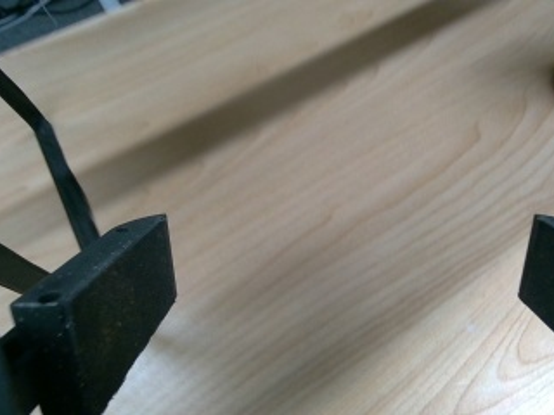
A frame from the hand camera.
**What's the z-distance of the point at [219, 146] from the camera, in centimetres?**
30.1 centimetres.

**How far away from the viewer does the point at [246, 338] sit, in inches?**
8.7 inches.

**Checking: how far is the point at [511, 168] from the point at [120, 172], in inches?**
11.4 inches.

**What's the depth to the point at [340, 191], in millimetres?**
265 millimetres.

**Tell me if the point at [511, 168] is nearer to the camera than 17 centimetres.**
No.

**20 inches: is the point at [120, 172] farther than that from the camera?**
No.

